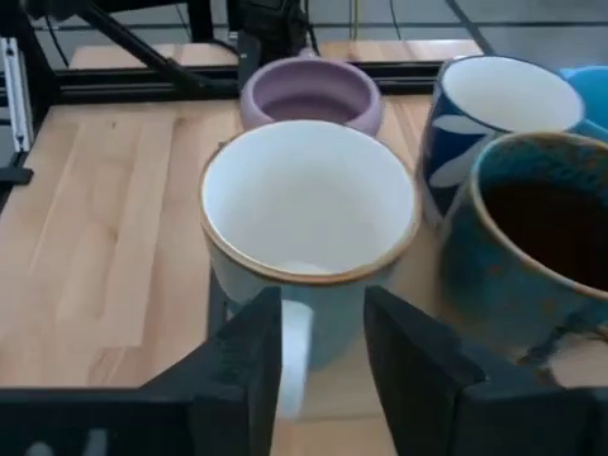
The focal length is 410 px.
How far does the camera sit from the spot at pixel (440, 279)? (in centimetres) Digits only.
24.1
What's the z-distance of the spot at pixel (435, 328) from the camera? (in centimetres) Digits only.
7.9
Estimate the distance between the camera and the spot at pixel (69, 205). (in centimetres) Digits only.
50.1
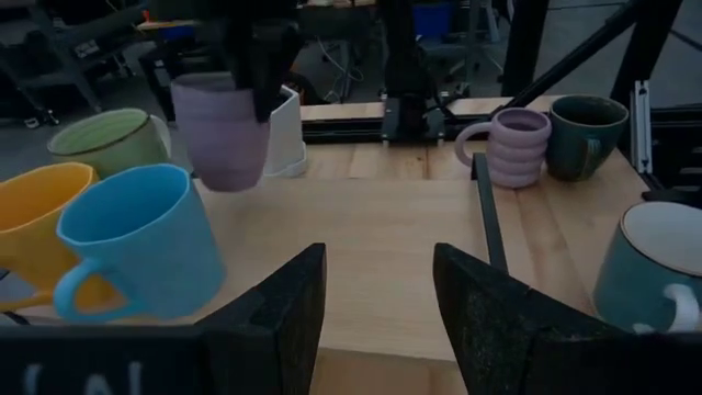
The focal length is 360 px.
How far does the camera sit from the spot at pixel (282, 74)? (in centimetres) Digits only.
29.5
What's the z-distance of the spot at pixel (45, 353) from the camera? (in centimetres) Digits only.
3.4
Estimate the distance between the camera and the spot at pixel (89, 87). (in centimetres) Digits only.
328.1
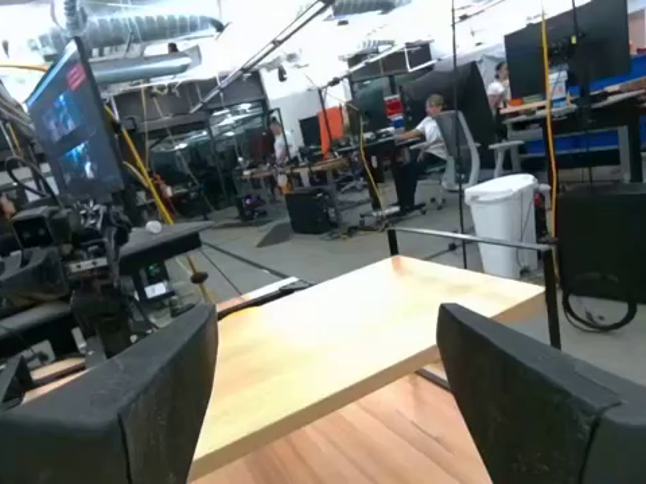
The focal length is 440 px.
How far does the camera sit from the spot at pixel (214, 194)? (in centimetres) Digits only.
457.0
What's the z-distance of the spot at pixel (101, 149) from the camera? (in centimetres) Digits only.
101.3
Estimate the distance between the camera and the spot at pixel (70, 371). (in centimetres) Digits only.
73.2
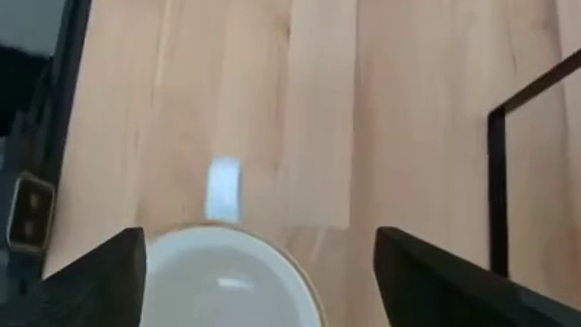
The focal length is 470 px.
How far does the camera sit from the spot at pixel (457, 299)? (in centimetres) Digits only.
8.0
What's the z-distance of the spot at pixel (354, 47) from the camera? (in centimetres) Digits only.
33.7
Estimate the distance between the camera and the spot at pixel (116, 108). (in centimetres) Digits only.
31.2
